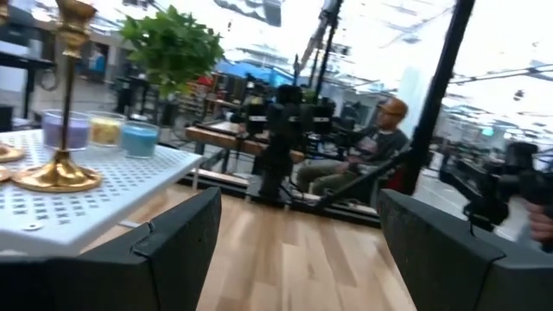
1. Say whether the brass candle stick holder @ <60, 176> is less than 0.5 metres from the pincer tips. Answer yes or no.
yes
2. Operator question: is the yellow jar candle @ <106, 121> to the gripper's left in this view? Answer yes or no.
yes
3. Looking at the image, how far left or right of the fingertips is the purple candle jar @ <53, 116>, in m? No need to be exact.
0.31 left
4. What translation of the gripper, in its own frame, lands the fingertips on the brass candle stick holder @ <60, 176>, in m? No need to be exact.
0.21 left / 0.05 down / 0.14 forward
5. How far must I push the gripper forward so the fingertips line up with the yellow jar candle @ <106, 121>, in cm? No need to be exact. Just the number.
31
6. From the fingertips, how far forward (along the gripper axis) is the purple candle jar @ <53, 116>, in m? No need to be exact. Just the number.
0.26
